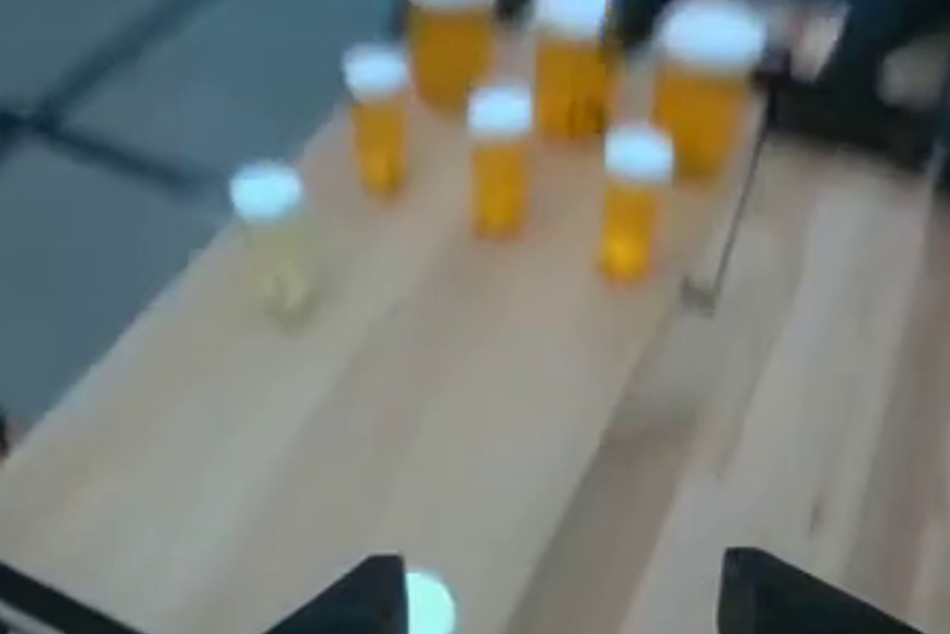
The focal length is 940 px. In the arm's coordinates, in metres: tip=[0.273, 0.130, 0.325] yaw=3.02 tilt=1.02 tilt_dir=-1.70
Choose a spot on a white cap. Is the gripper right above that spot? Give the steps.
White cap: pixel (265, 186)
Spot straight below the gripper: below the image
Gap right in the image ≈ -0.087 m
Gap up in the image ≈ 0.236 m
Image right, in the arm's axes = (cos(yaw), sin(yaw)) = (cos(3.02), sin(3.02)) = (-0.993, 0.121)
Image up, in the arm's axes = (-sin(yaw), cos(yaw)) = (-0.121, -0.993)
Move = gap right × image right + gap up × image up = -0.087 × (-0.993, 0.121) + 0.236 × (-0.121, -0.993) = (0.058, -0.245) m
New position = tip + move = (0.273, 0.130) + (0.058, -0.245) = (0.331, -0.115) m
Length of the move = √(0.058² + (-0.245)²) = 0.252 m
Lined up (within 0.02 m)? 0.252 ≥ 0.02, so no
